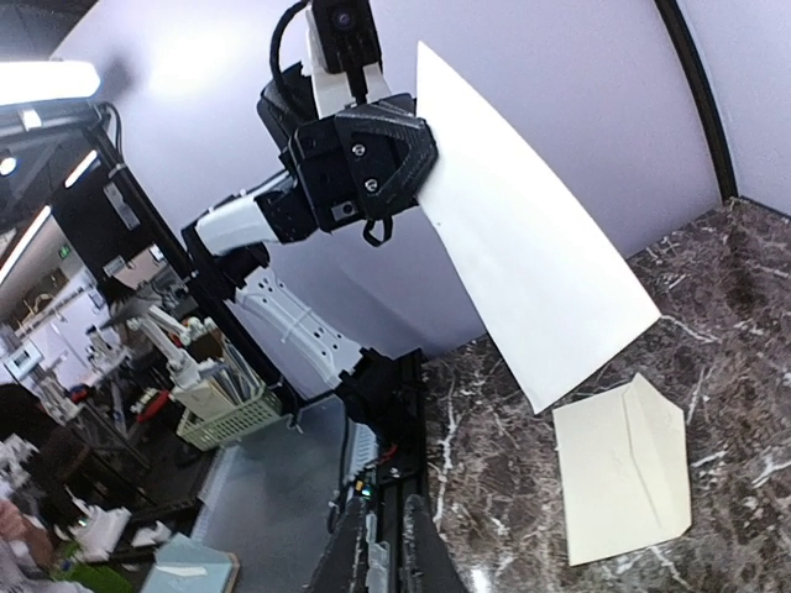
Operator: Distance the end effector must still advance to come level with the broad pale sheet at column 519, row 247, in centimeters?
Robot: 7.2 centimeters more.
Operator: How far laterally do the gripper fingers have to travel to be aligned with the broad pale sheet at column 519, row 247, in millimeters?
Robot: I'd say 46 millimeters to the right.
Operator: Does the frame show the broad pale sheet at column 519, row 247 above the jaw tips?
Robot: Yes.
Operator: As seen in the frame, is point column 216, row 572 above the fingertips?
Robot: No.
